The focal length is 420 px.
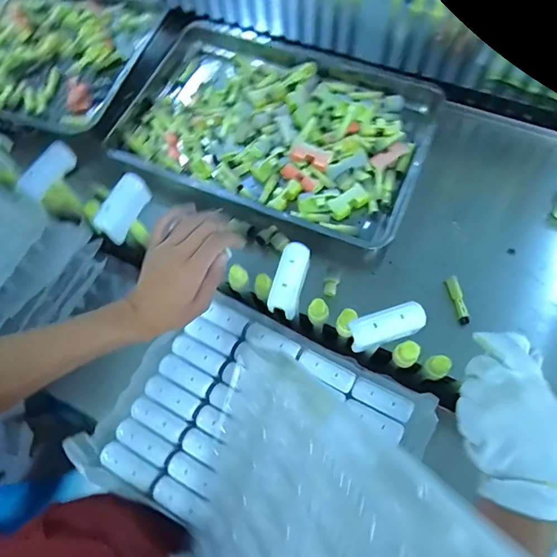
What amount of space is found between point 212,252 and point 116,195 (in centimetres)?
14.7

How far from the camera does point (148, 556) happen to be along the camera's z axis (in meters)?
0.438

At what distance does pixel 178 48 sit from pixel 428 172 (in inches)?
25.44

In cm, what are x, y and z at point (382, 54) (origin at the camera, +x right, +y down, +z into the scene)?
(21.4, -46.1, 85.6)

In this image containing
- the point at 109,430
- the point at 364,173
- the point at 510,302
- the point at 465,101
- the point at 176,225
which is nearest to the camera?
the point at 176,225

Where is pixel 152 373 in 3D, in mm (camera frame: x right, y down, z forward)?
(-170, 129, 563)

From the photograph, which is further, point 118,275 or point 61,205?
point 118,275

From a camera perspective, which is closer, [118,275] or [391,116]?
[118,275]

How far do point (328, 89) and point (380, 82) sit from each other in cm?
11.0

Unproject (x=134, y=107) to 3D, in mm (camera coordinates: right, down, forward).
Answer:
(-294, -348, 848)

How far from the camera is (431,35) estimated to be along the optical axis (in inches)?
30.96

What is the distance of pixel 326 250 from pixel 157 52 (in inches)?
22.67

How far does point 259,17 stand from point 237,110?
0.830 feet

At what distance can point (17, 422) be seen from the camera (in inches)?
39.05

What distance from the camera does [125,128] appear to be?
0.834 meters

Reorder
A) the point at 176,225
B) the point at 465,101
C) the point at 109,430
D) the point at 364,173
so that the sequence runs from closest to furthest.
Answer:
the point at 176,225
the point at 109,430
the point at 364,173
the point at 465,101

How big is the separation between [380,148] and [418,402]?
1.617 ft

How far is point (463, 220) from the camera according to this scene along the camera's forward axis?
74.1 cm

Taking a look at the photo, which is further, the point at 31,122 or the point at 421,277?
the point at 31,122

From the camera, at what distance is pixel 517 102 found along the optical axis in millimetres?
821

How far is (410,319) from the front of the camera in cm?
41.8

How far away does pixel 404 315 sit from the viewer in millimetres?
417

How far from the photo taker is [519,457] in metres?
0.346
